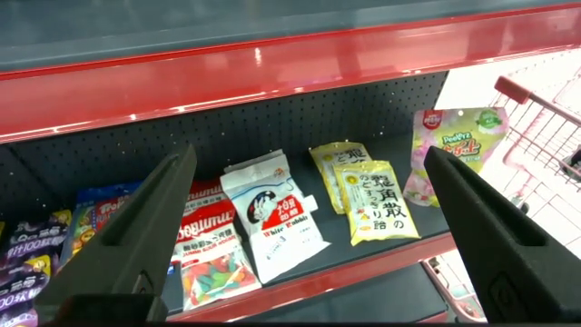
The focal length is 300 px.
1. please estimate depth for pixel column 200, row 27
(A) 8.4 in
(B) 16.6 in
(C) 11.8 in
A
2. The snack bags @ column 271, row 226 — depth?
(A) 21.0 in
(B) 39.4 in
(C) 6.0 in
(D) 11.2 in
A
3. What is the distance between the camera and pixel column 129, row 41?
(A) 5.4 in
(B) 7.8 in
B
